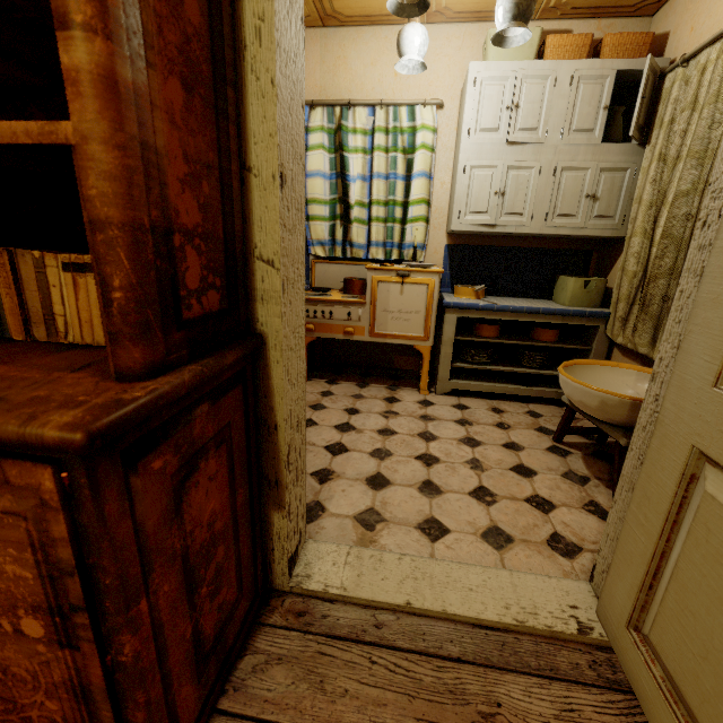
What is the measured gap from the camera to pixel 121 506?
586mm

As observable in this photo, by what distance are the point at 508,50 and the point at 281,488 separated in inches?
127

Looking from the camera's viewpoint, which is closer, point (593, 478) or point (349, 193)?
point (593, 478)

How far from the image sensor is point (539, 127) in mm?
2596

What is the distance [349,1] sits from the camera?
268 centimetres

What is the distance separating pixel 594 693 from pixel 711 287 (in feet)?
3.82

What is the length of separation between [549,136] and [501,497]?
8.27 feet

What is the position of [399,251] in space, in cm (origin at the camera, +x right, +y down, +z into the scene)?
(35, -103, 339)

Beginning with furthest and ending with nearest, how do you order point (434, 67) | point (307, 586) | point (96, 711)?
point (434, 67)
point (307, 586)
point (96, 711)

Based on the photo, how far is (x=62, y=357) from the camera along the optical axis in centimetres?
74

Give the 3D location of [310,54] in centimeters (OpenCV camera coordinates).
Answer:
(-44, -261, 308)

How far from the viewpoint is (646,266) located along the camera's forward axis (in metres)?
2.28

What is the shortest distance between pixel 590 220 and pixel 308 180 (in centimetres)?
235

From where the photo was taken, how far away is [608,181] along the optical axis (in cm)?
262

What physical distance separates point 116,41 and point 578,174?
301cm

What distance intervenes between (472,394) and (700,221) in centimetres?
231

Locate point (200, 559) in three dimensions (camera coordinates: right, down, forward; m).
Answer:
(-0.38, 0.46, 0.84)

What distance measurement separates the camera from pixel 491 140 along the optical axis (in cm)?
266

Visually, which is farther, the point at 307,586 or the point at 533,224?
the point at 533,224

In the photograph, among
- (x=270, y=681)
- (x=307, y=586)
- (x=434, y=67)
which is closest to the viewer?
(x=270, y=681)

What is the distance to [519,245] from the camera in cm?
327

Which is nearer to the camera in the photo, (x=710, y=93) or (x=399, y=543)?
(x=399, y=543)

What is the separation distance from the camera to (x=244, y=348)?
0.91 metres
